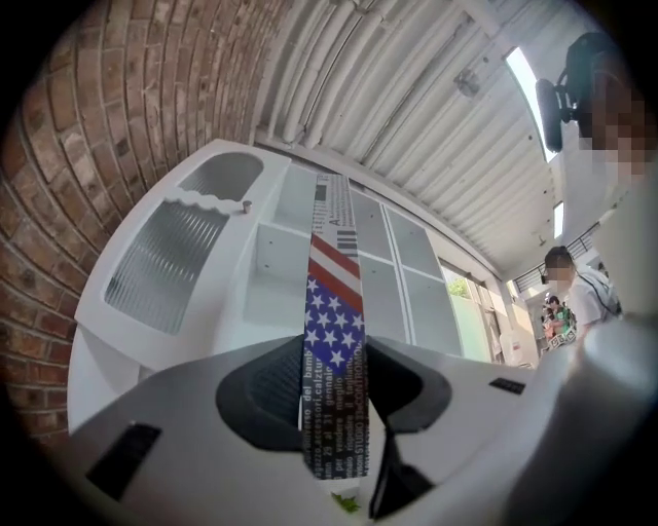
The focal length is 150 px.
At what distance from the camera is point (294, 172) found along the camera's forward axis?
0.52m

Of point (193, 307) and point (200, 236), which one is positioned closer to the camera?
point (193, 307)

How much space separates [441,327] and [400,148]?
1.57 meters

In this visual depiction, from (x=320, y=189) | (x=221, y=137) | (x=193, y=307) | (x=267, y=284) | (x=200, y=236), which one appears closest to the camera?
(x=320, y=189)

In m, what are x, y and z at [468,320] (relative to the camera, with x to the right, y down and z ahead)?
(2.088, 0.875, 1.802)

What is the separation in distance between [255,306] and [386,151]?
1.64 m

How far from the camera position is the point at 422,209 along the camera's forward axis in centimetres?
157.3

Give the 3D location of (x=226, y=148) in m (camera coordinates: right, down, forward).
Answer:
(-0.339, -0.375, 0.386)

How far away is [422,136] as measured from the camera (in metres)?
1.08

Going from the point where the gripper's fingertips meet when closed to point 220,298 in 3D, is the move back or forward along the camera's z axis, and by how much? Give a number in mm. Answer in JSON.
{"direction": "forward", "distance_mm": 96}

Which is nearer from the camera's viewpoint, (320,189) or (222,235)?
(320,189)

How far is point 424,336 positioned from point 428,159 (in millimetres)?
1671

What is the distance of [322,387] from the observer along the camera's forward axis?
0.08 meters

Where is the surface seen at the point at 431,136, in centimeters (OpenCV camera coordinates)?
(96.1, -120.0, 107.1)

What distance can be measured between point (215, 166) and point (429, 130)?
5.585 feet

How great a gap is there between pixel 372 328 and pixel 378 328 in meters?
0.03

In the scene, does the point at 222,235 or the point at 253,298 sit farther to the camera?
the point at 253,298

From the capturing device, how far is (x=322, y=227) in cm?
12.9

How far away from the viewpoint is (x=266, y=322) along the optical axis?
44.1 cm

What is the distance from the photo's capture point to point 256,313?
0.44 meters

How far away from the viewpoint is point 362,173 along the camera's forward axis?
1.29m

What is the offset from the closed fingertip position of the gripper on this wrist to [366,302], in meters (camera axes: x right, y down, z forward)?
(0.118, 0.086, 0.408)

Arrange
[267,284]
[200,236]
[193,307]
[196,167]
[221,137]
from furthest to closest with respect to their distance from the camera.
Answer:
[221,137] > [267,284] > [196,167] > [200,236] > [193,307]

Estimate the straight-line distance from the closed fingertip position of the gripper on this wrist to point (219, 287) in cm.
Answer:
20.8

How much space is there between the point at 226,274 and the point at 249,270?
0.14 meters

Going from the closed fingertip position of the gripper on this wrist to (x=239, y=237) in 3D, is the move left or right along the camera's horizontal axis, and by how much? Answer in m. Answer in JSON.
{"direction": "left", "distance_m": 0.179}

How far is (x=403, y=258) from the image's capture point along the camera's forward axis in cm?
77.1
